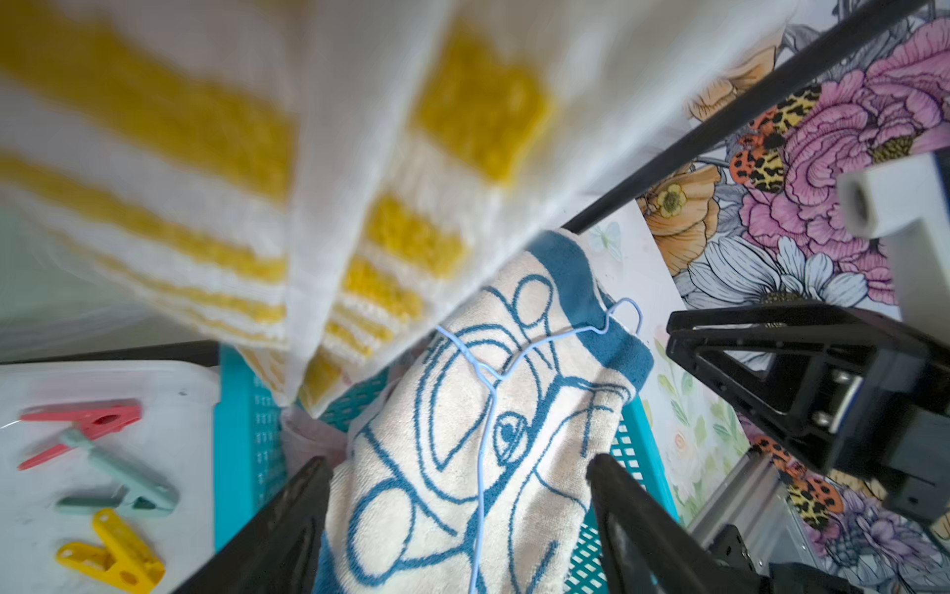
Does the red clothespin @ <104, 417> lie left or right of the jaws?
Left for the red clothespin @ <104, 417>.

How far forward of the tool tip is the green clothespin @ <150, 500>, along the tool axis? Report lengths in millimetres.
Around 75 mm forward.

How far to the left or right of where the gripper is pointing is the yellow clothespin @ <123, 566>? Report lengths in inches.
Roughly 8.2 in to the left for the yellow clothespin @ <123, 566>.

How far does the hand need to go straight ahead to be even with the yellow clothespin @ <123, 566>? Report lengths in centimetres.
Close to 4.7 cm.

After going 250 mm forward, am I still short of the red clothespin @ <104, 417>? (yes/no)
No.

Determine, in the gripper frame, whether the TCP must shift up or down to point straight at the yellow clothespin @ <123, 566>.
For pointing at the yellow clothespin @ <123, 566>, the required vertical shift in the tool frame is down.

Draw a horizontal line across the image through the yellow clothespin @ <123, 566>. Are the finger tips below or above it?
In the image, the finger tips are above the yellow clothespin @ <123, 566>.

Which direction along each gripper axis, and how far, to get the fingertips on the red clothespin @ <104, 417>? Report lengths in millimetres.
Using the gripper's own axes, the move from the fingertips to the red clothespin @ <104, 417> is 247 mm to the left, 89 mm down and 103 mm forward.

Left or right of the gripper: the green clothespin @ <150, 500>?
Left, that's it.

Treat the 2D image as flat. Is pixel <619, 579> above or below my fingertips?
In the 2D image, pixel <619, 579> is below the fingertips.

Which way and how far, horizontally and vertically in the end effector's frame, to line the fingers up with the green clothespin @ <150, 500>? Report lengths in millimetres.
In the gripper's frame, pointing the fingers straight at the green clothespin @ <150, 500> calls for a shift of 209 mm to the left and 130 mm down.

